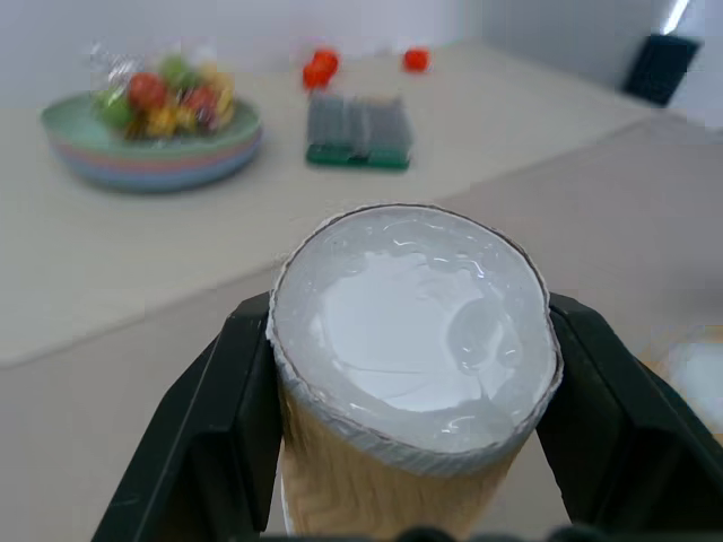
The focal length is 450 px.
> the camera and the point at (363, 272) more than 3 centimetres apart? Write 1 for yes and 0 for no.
1
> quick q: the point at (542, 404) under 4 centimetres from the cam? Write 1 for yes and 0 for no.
0
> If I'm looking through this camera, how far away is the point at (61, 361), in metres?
0.242 metres
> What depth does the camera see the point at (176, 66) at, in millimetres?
391 millimetres
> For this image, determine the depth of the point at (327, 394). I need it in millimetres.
66 millimetres
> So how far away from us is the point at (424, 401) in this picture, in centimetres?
6.7 centimetres
